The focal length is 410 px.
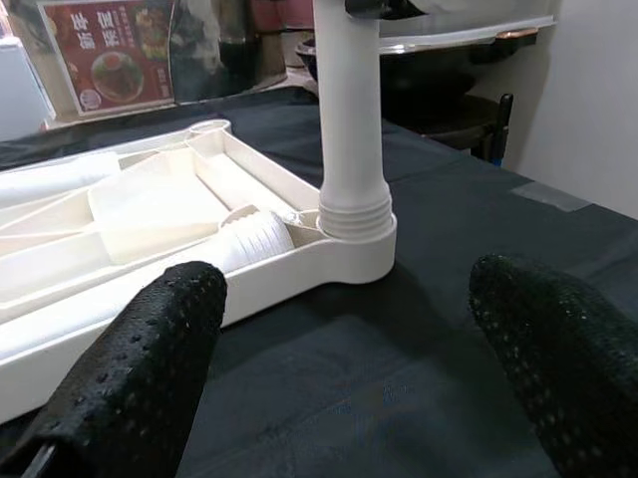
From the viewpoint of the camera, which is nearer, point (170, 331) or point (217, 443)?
point (170, 331)

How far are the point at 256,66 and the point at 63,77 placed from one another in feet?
1.206

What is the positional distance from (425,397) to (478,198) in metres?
0.202

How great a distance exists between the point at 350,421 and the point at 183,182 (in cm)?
29.8

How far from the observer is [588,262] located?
0.796 feet

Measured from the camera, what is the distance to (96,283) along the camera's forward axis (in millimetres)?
234

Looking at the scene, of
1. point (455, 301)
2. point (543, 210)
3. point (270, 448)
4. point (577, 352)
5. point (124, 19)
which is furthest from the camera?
point (124, 19)

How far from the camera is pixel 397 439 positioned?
16.3 centimetres

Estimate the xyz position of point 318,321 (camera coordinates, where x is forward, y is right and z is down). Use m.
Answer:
(0.226, -0.004, 0.044)

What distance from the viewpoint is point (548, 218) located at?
0.962 ft

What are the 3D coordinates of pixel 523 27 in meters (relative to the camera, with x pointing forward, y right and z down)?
(0.571, 0.277, -0.299)

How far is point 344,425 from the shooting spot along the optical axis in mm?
171

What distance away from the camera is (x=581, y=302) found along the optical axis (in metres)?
0.070

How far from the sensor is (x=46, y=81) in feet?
2.448

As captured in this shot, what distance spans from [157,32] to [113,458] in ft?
2.813

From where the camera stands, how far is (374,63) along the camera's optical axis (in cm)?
20.9

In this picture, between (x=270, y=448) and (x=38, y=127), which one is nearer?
(x=270, y=448)

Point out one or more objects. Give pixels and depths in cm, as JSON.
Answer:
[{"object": "upright white leg", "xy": [349, 130], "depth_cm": 21.9}, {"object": "loose leg", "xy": [254, 240], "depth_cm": 24.2}]
